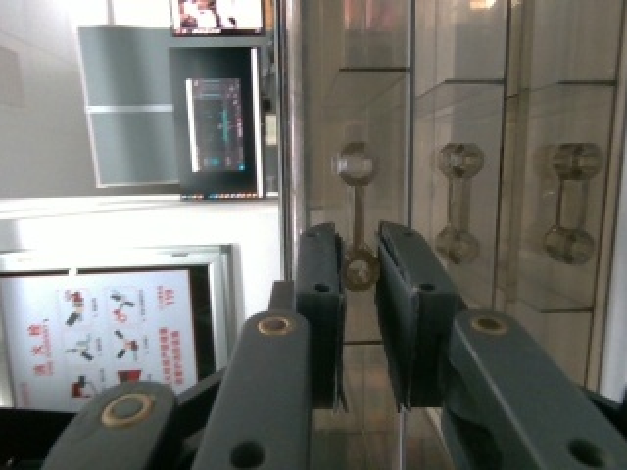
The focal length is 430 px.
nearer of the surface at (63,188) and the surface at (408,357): surface at (408,357)
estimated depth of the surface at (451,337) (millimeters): 73
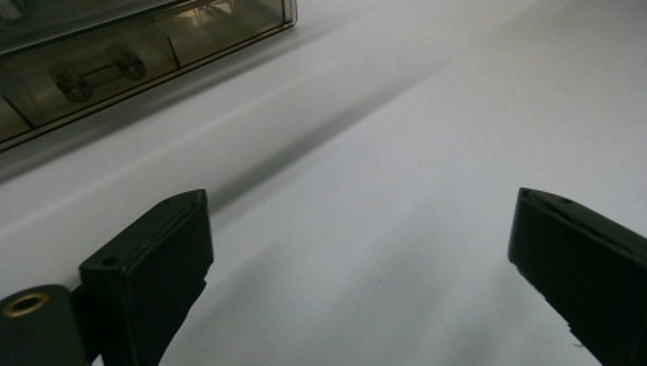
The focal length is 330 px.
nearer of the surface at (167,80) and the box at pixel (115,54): box at pixel (115,54)
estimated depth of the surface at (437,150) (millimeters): 156
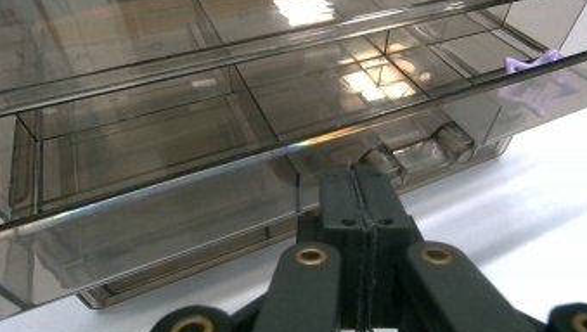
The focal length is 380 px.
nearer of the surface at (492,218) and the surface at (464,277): surface at (464,277)
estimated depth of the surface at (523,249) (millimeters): 185
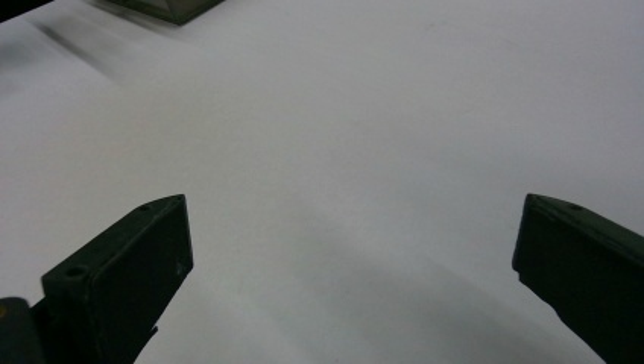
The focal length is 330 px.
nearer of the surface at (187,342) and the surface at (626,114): surface at (187,342)
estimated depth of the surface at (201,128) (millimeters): 218
